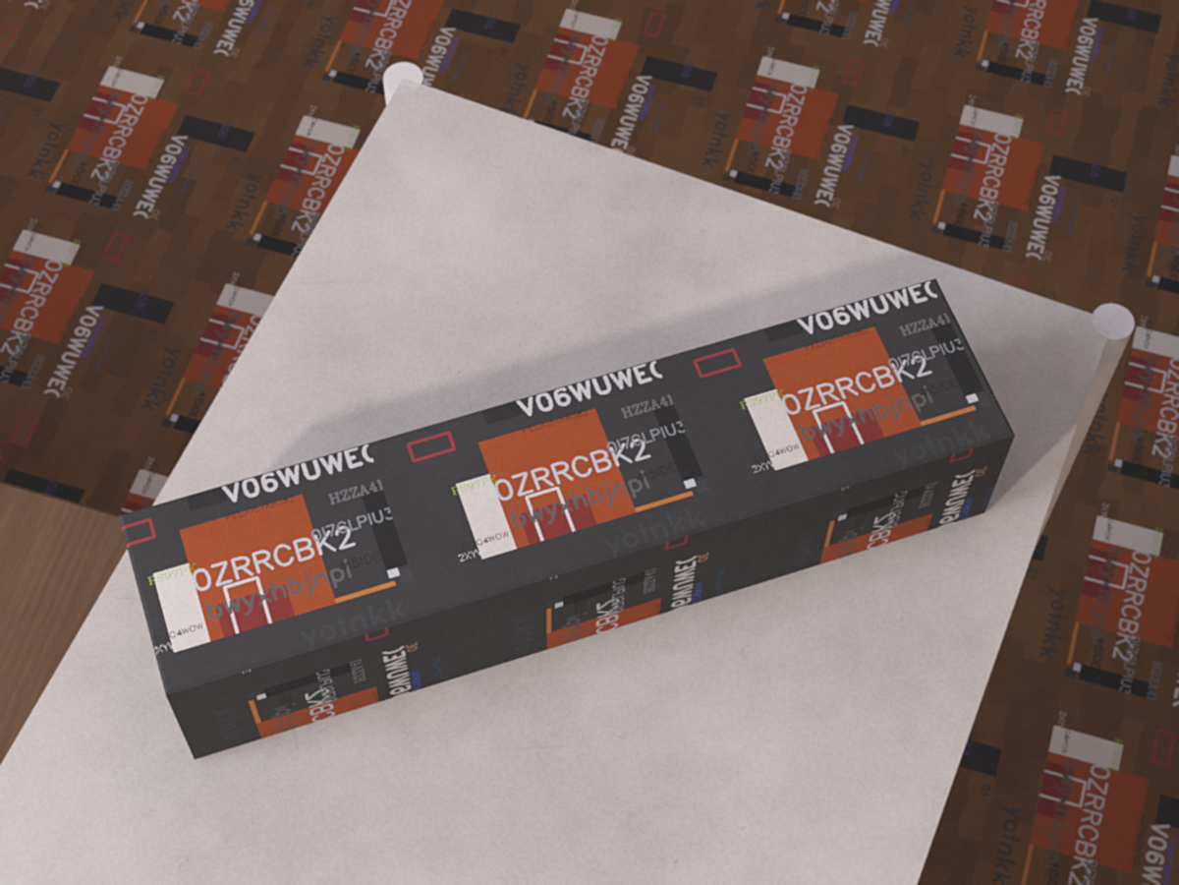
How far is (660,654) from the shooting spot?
484mm

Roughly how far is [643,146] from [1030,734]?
633 mm

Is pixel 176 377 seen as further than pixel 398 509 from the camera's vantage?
Yes

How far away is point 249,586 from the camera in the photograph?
1.468 feet

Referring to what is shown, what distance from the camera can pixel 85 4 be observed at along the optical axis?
6.401 ft

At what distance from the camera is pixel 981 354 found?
52.5 cm

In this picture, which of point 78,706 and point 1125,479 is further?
point 1125,479

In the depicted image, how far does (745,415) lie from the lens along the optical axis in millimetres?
469

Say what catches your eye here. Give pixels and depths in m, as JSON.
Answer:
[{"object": "box", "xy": [562, 515], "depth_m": 0.457}]

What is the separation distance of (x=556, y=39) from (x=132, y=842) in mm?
1548

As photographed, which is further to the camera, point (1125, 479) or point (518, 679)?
point (1125, 479)

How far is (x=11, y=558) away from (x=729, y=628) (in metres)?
0.553

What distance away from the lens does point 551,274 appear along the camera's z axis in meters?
0.535

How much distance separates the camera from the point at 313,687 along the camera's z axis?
0.458 m

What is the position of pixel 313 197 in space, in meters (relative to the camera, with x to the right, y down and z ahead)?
(-0.245, -0.218, 1.847)

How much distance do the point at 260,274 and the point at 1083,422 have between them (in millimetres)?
1318

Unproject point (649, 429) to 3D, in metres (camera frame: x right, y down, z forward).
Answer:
(0.014, -0.003, 0.467)

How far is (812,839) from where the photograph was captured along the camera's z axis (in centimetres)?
46.3
